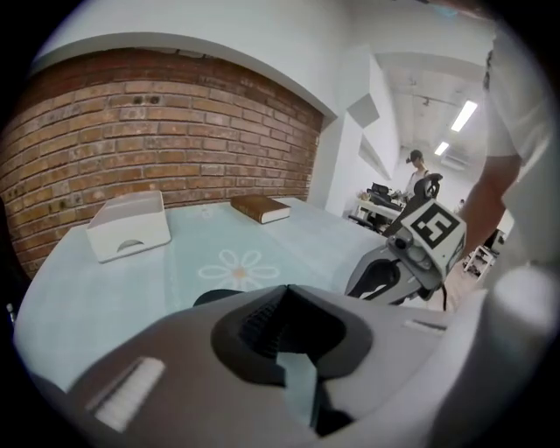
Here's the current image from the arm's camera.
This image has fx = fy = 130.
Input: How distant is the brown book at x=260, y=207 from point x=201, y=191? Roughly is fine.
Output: 0.33 meters
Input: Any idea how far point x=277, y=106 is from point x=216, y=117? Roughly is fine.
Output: 0.37 meters
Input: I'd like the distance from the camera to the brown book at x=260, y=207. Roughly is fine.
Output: 0.47 meters
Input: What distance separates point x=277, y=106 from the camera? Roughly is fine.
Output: 0.61 meters
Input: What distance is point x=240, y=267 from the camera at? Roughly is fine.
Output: 0.26 meters
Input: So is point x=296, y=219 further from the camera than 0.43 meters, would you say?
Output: yes
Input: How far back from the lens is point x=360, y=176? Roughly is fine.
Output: 1.83 meters
